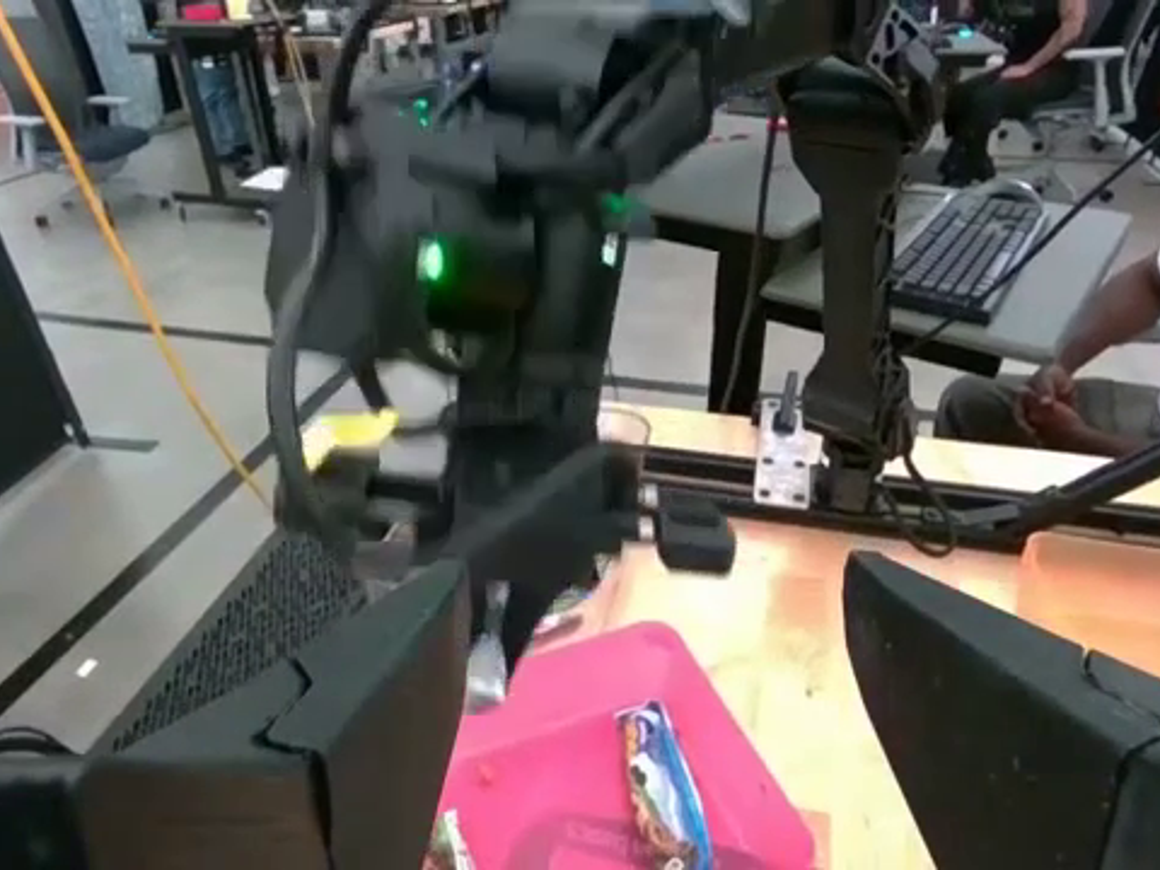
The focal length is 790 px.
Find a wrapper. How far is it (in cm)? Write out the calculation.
Pixel: (660, 786)
Edges: (632, 796), (691, 783)
Apparent size = √((691 - 632)² + (796 - 783)²) = 60 px
Real size ≈ 3.6 cm
Distance = focal length · real size / apparent size = 790 · 3.6 / 60 = 47.4 cm
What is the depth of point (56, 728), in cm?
155.2
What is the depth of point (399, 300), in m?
0.221
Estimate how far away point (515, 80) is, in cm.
27.2
